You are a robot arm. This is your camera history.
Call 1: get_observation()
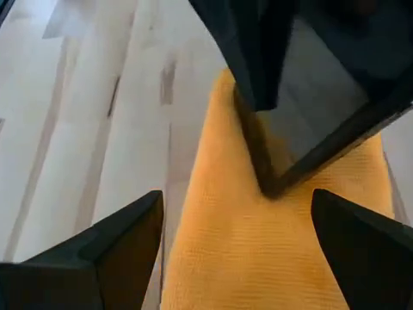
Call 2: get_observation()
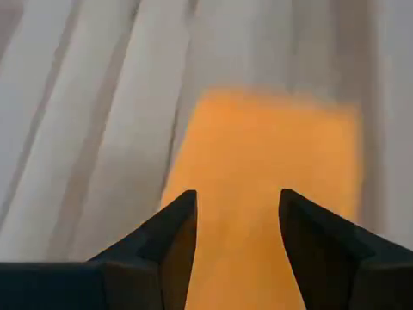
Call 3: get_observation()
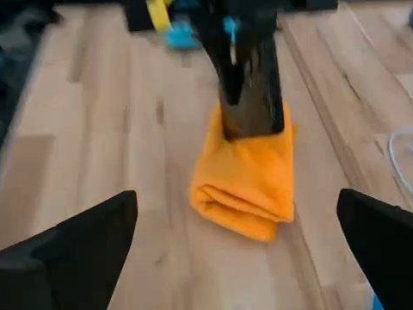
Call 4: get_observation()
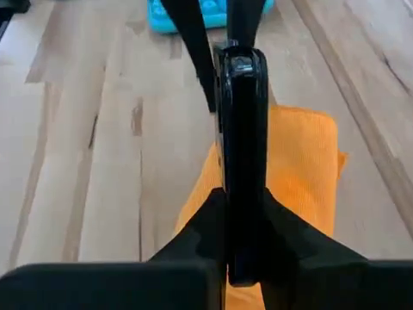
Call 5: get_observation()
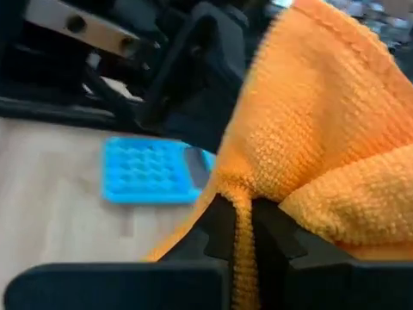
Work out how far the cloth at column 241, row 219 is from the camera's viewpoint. 3.3 inches
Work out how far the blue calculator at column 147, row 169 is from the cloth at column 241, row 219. 11.6 inches
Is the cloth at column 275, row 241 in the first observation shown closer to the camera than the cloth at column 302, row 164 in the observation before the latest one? yes
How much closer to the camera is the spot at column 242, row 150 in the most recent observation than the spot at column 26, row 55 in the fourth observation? 9.3 inches
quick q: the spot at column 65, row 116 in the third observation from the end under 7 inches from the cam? no
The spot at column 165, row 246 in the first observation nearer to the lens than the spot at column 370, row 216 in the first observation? no
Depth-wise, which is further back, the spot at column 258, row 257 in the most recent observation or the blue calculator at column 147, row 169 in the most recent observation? the blue calculator at column 147, row 169 in the most recent observation
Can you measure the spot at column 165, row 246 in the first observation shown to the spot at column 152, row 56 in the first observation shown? 6.1 inches
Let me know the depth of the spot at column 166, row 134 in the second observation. 7.4 inches
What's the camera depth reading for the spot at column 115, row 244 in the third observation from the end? 3.4 inches
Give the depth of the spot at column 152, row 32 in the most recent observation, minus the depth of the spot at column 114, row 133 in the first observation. -3.6 inches
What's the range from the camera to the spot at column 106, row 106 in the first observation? 8.3 inches
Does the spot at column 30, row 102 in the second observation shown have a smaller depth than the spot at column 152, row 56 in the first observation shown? yes
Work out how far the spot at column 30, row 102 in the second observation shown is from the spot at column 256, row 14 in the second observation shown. 7.1 inches
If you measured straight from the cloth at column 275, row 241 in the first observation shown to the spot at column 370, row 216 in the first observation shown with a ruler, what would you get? 2.2 inches
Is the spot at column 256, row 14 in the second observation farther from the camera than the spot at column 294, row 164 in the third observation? no
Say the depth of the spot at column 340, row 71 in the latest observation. 3.3 inches
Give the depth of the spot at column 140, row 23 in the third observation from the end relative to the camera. 8.8 inches
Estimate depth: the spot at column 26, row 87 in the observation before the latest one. 11.8 inches
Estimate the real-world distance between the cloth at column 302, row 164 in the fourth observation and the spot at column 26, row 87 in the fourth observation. 11.5 inches
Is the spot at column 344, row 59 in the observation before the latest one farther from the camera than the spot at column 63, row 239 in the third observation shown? yes
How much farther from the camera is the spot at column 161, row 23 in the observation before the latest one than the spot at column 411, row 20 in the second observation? 4.6 inches
